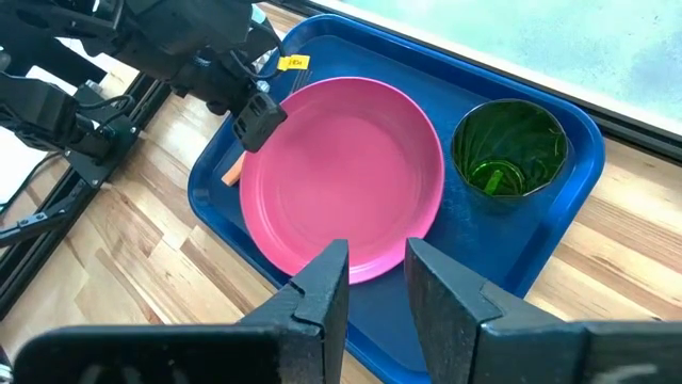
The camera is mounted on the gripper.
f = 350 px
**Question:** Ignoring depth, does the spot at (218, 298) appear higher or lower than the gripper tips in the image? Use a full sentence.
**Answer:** In the image, the spot at (218, 298) appears lower than the gripper tips.

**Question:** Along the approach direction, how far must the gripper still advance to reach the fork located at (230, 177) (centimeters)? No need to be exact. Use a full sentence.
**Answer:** Moving straight along its axis, the tool tip reaches the level of the fork located at (230, 177) after 37 cm.

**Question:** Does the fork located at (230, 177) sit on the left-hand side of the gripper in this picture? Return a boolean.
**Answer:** True

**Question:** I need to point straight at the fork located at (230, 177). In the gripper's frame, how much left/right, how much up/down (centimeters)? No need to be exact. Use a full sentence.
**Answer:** Aligning the claw with the fork located at (230, 177) in the tool frame takes 18 cm to the left and 10 cm down.

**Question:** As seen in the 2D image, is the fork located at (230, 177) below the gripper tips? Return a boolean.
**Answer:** False.

